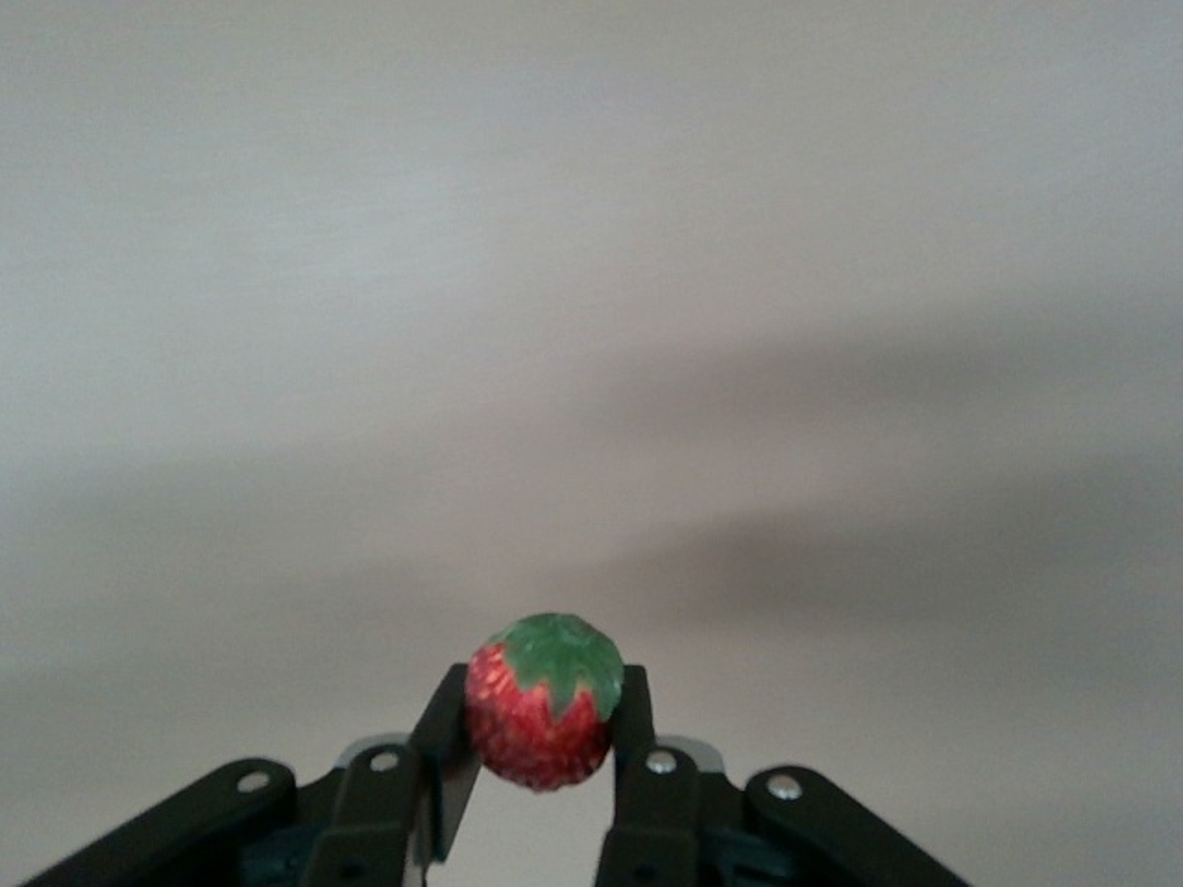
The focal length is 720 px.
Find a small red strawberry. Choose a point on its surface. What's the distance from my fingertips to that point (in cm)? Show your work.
Where the fingertips would meet: at (549, 706), depth ≈ 16.4 cm
Small red strawberry: at (544, 682), depth ≈ 13.2 cm
Forward = object depth − fingertip depth = 13.2 − 16.4 = -3.2 cm
Right of the fingertips ≈ 0.1 cm
Down from the fingertips ≈ -1.6 cm
Distance = √(forward² + right² + down²) = √((-3.2)² + 0.1² + (-1.6)²) = 3.6 cm
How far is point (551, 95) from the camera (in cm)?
22.4
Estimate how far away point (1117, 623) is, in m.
0.249
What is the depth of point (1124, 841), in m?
0.269
